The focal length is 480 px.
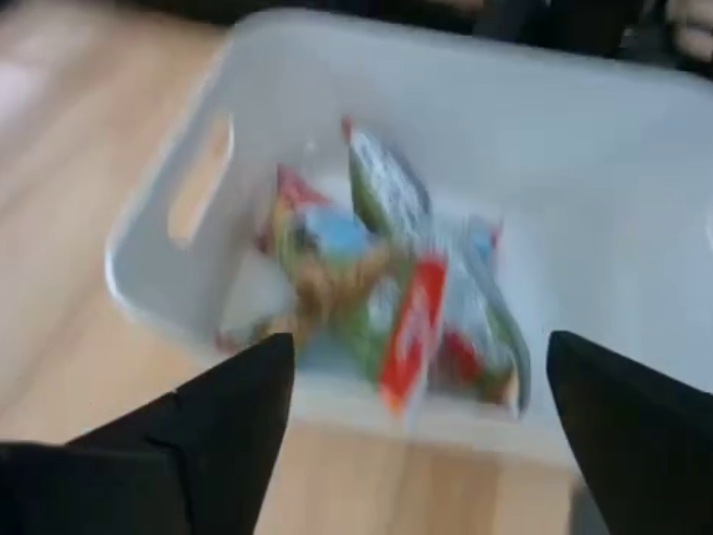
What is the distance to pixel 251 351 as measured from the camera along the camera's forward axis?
0.095 m

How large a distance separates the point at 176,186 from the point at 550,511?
16.9cm

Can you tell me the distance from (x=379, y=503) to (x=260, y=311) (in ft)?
0.289

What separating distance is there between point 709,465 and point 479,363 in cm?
11.7

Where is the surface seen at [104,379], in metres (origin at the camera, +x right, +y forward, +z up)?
(-0.097, 0.190, -0.044)

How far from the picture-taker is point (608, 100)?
0.608 feet

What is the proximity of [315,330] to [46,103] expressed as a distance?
0.223 m

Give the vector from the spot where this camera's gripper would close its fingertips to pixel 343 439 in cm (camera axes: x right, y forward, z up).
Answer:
(-2.0, 7.1, -4.4)

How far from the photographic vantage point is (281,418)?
9.7 cm

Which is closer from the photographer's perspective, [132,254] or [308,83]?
[132,254]

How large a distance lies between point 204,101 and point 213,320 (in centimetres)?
8.1

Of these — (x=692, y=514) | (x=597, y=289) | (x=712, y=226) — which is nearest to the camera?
(x=692, y=514)

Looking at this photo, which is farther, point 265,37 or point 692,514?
point 265,37

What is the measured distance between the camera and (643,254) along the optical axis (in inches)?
8.43

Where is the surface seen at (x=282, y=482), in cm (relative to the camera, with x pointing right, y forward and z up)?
(-2.6, 17.0, -7.6)

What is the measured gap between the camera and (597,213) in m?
0.224

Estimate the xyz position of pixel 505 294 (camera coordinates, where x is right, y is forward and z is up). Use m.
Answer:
(0.068, 0.215, -0.012)

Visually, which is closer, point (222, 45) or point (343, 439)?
point (343, 439)

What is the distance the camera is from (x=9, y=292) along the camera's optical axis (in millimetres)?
211

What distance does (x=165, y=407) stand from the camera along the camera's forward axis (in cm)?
7.1

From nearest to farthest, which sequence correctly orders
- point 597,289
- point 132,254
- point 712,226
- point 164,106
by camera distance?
point 132,254, point 712,226, point 597,289, point 164,106

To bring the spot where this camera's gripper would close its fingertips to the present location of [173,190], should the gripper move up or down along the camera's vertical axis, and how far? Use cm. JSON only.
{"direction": "up", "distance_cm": 4.4}

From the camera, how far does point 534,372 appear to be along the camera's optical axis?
194mm

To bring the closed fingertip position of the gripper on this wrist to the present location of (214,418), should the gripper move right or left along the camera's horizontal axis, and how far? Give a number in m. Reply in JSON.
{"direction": "left", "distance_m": 0.036}

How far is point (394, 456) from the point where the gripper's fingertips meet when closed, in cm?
8.3

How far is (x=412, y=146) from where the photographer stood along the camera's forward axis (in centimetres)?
21.8

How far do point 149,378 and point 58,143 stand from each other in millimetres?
154
